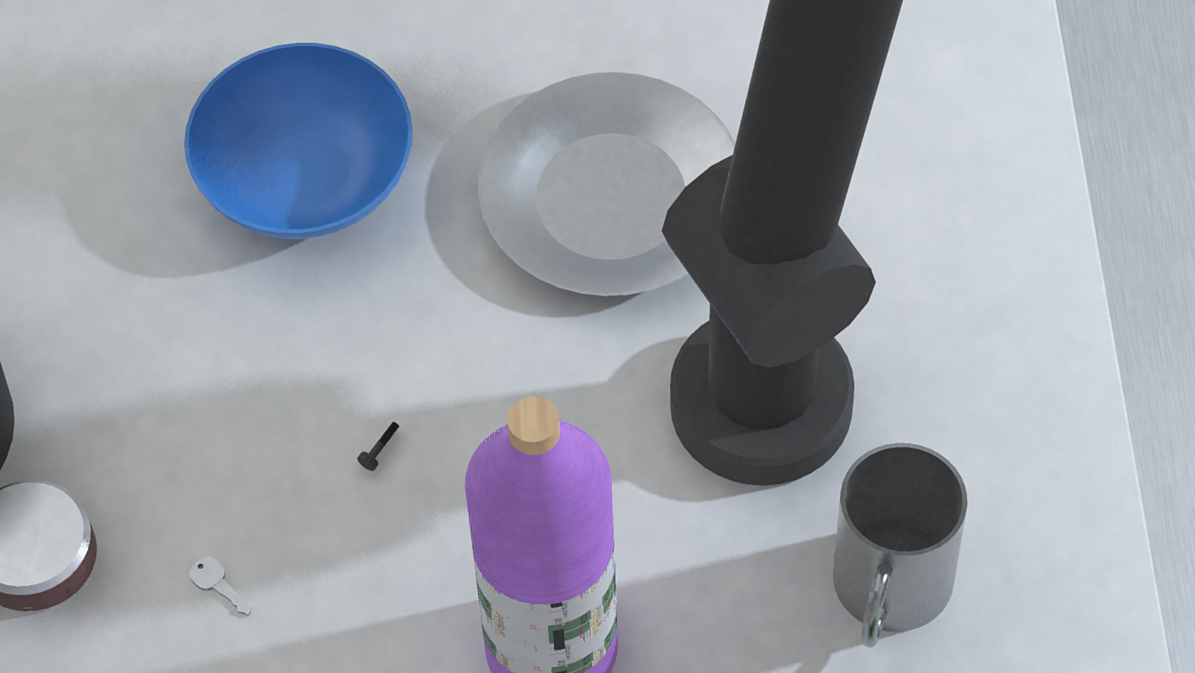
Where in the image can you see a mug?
(903,518)

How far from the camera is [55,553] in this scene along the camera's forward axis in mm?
2128

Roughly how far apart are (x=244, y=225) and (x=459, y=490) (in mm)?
244

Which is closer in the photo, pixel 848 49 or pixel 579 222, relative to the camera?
pixel 848 49

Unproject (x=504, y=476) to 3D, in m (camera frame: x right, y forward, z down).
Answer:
(-0.054, 1.884, 0.082)

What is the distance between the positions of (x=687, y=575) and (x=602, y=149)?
0.343 m

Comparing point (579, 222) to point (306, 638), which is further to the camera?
point (579, 222)

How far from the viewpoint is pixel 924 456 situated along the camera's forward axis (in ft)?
6.790

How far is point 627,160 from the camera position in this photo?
2.311 meters

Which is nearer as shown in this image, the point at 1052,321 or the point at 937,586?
the point at 937,586

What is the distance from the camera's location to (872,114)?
7.648ft

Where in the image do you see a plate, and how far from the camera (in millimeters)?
(597, 179), 2303 millimeters

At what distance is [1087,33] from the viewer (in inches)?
124.94

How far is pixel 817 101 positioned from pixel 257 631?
559mm

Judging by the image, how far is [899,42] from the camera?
236.3 centimetres

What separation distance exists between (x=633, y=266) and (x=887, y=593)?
1.071 ft

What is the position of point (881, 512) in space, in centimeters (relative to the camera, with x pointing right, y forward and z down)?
(18.9, 214.3, 11.7)

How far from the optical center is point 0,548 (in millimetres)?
2131

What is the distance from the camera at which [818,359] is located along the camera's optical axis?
2.189 metres
